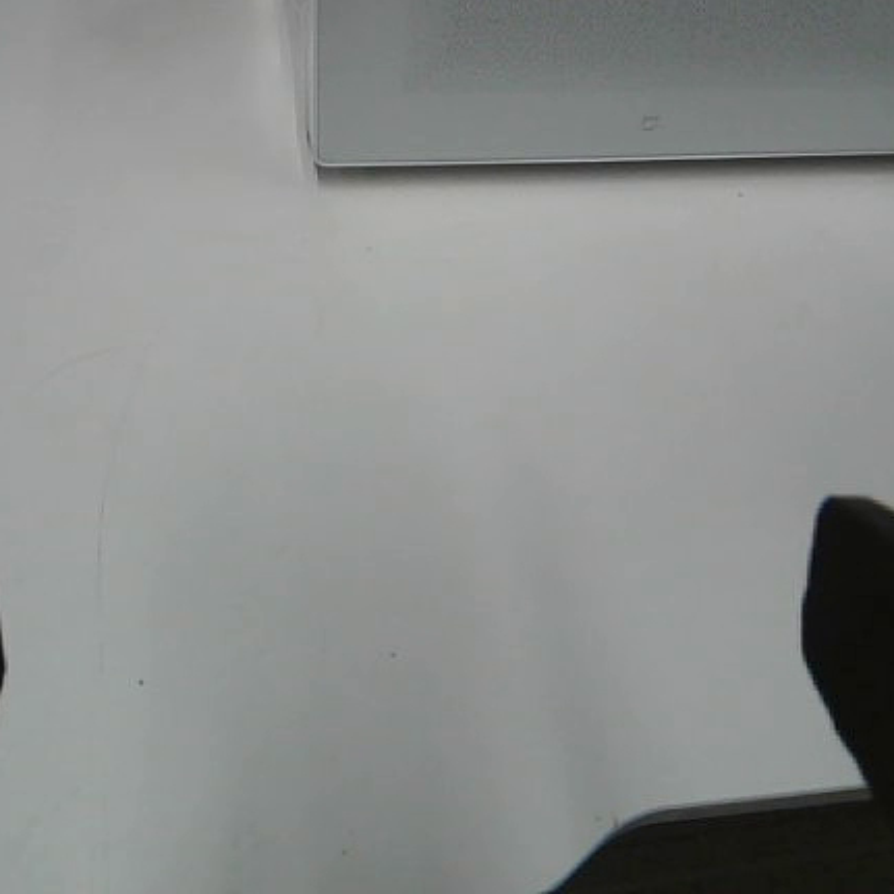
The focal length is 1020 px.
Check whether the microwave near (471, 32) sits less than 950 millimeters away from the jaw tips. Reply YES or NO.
YES
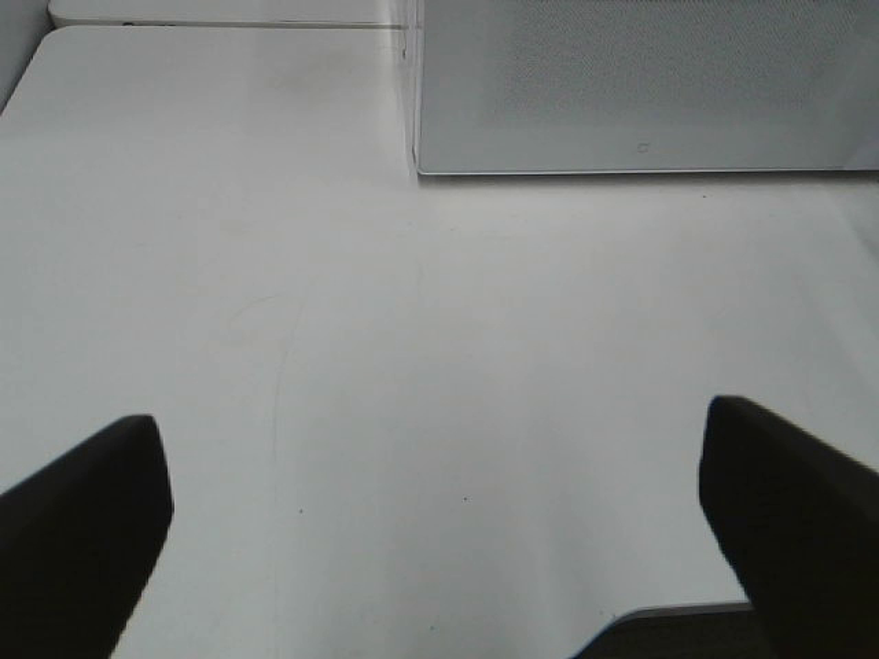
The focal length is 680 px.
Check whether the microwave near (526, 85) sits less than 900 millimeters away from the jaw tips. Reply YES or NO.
YES
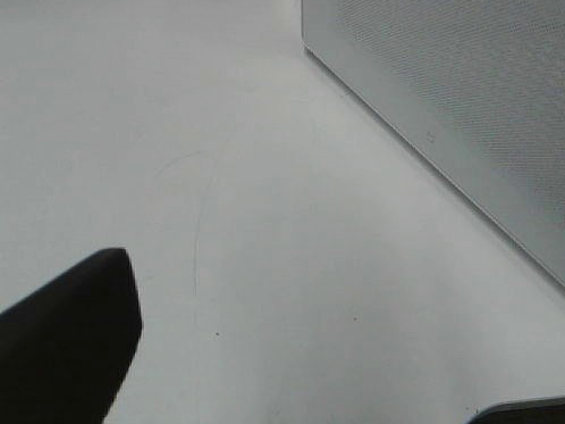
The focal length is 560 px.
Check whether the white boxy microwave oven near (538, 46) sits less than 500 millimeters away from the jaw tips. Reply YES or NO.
YES
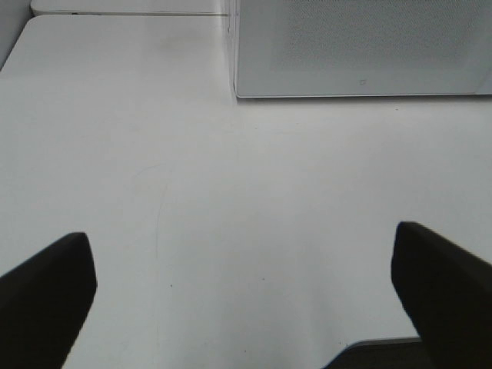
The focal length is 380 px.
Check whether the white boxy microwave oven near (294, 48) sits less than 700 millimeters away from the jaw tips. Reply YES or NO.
YES
